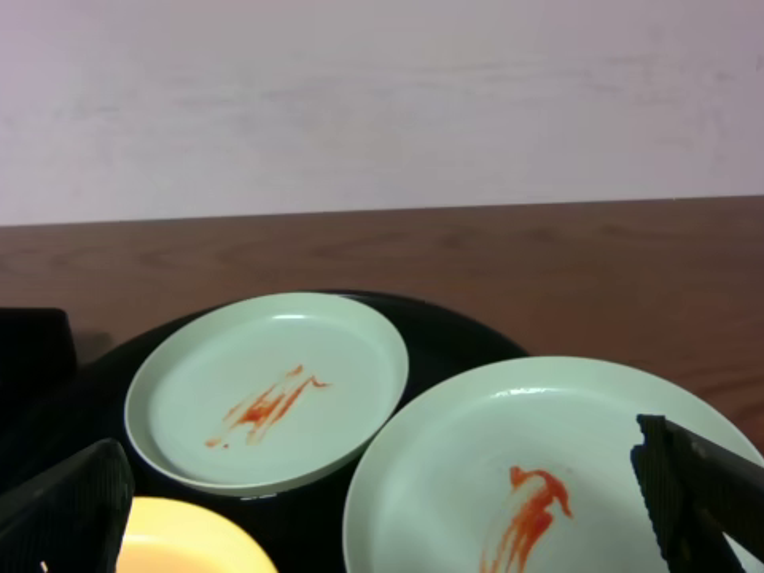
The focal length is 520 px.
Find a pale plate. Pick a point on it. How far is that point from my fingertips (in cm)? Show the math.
Where the fingertips would meet: pixel (368, 473), depth ≈ 9.5 cm
Pale plate: pixel (304, 347), depth ≈ 39.3 cm
Ahead = object depth - fingertip depth = 39.3 - 9.5 = 29.8 cm
Right of the fingertips ≈ -4.9 cm
Down from the fingertips ≈ 1.3 cm
Straight-line distance = √(ahead² + right² + down²) = √(29.8² + (-4.9)² + 1.3²) = 30.2 cm
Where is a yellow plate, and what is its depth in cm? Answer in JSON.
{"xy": [180, 540], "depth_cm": 25.6}
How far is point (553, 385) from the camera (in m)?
0.302
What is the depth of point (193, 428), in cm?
32.9
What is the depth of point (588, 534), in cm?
23.1
